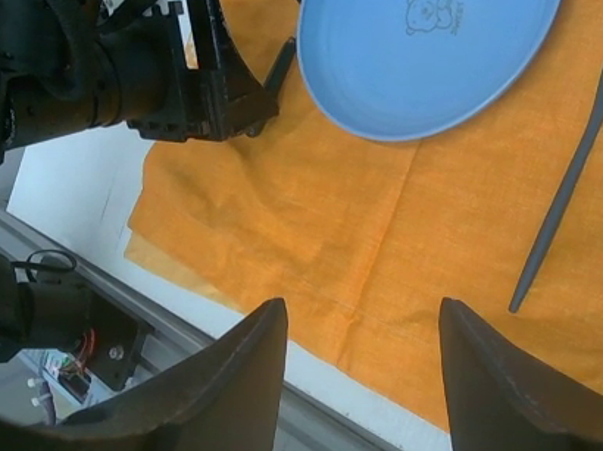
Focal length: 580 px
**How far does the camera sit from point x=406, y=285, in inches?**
14.7

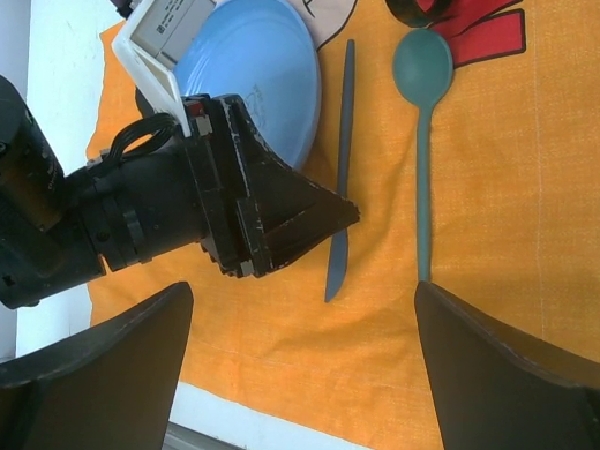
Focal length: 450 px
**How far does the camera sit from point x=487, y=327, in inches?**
3.9

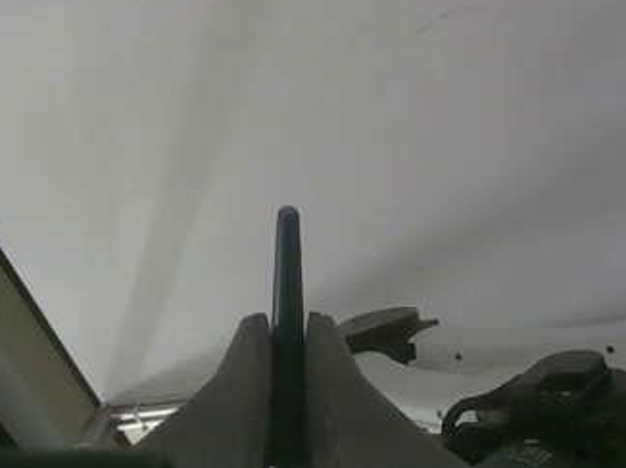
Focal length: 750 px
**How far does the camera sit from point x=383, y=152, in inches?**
31.2

